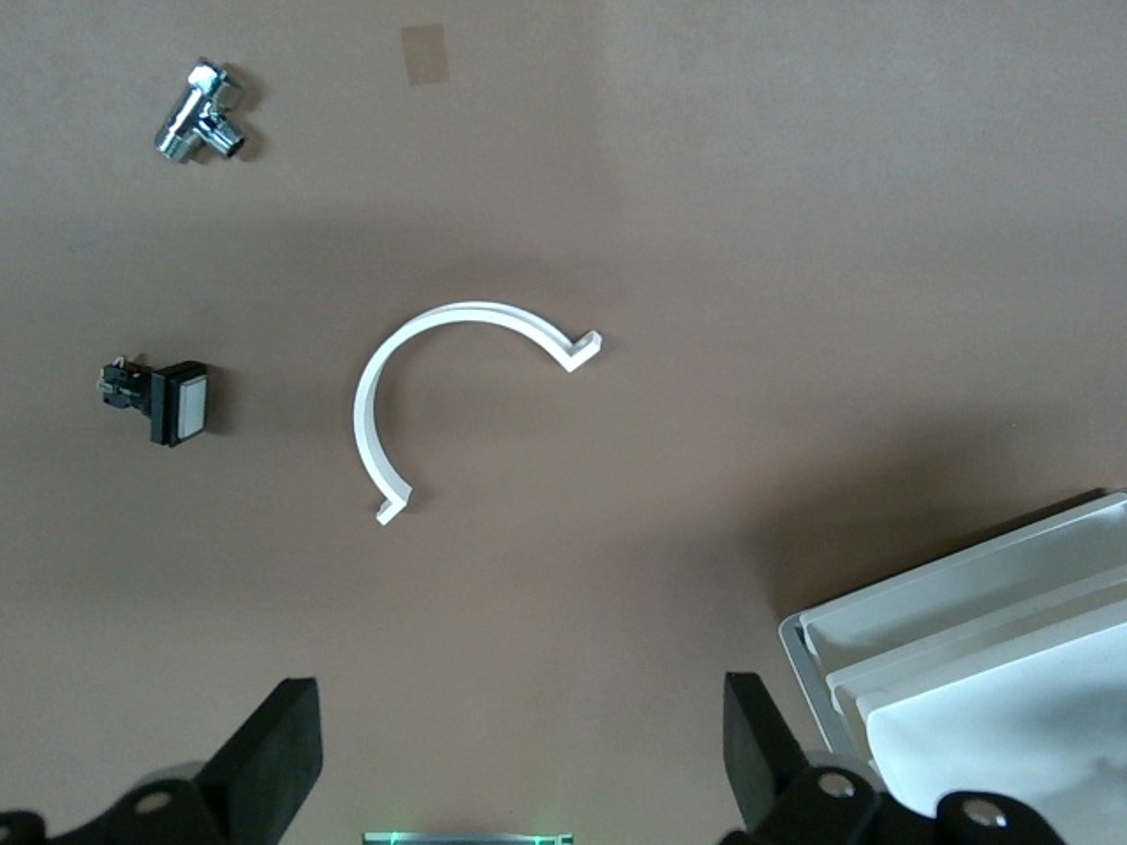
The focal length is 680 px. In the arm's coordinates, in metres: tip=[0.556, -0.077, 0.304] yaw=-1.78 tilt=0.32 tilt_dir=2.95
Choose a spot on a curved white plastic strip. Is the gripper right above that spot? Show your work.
Curved white plastic strip: at (515, 317)
Going straight down, the gripper lands at: (547, 347)
Gap right in the image: about -0.020 m
Gap up in the image: about 0.018 m
Image right, in the arm's axes = (cos(yaw), sin(yaw)) = (cos(-1.78), sin(-1.78)) = (-0.208, -0.978)
Image up, in the arm's axes = (-sin(yaw), cos(yaw)) = (0.978, -0.208)
Move = gap right * image right + gap up * image up = -0.020 * (-0.208, -0.978) + 0.018 * (0.978, -0.208) = (0.022, 0.016) m
Goal = tip + move = (0.556, -0.077) + (0.022, 0.016) = (0.578, -0.061) m
Distance to move = sqrt(0.022^2 + 0.016^2) = 0.027 m
Lined up (within 0.02 m)? 0.027 >= 0.02, so no
